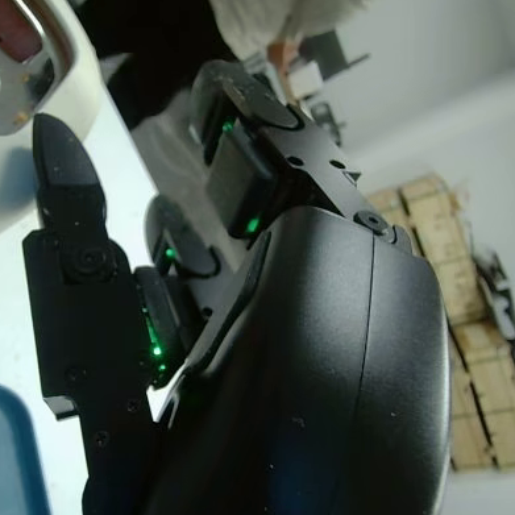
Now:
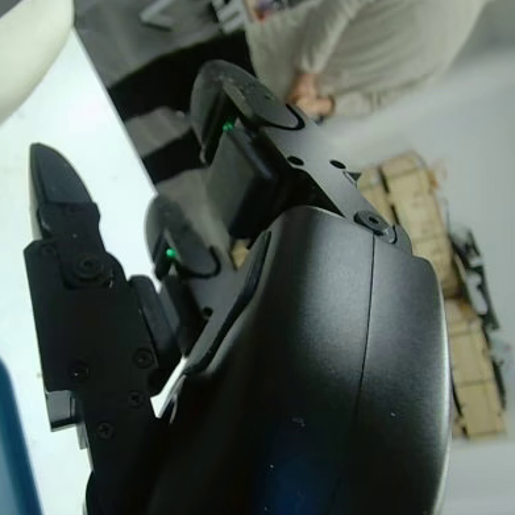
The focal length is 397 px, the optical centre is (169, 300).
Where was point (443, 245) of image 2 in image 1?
[467, 268]
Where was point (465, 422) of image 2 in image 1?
[495, 451]
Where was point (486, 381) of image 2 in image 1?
out of view
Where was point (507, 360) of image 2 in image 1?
out of view
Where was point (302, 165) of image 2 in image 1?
on the gripper
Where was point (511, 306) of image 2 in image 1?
out of view
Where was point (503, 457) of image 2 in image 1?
out of view
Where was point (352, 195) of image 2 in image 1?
on the gripper
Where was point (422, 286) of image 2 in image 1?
on the gripper
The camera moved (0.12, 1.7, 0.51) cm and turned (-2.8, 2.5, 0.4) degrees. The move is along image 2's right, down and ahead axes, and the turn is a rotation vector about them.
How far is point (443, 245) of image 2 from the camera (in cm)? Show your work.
Match in image 1: (467, 268)
Lens distortion: small
Corrected for the turn = (467, 268) rotated by (2.8, -2.5, -0.4) degrees = (442, 248)
Parallax in y = 248 − 245 = 3 px, too small to triangulate
Depth ≈ 276.2 cm
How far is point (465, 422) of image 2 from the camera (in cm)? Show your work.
Match in image 1: (495, 451)
Lens distortion: small
Corrected for the turn = (495, 451) rotated by (2.8, -2.5, -0.4) degrees = (463, 422)
Parallax in x = 463 − 465 = -2 px, too small to triangulate
Depth ≈ 295.6 cm
